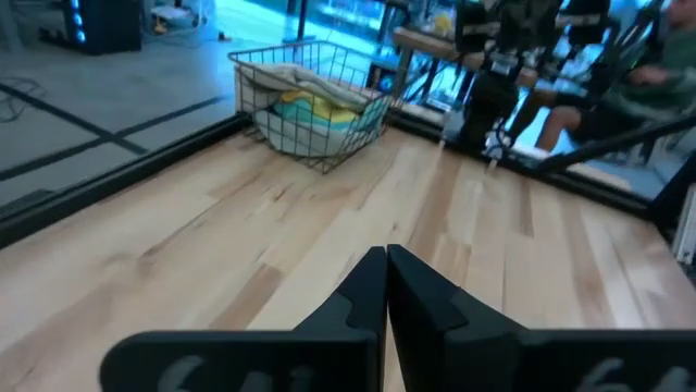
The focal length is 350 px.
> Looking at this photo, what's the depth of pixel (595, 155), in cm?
Roughly 69 cm
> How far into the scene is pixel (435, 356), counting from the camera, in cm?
Roughly 6 cm
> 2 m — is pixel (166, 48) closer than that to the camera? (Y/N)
N
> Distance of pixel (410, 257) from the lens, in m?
Roughly 0.10 m
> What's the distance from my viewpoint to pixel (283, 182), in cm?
Roughly 49 cm
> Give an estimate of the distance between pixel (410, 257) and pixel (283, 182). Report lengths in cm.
Roughly 41 cm
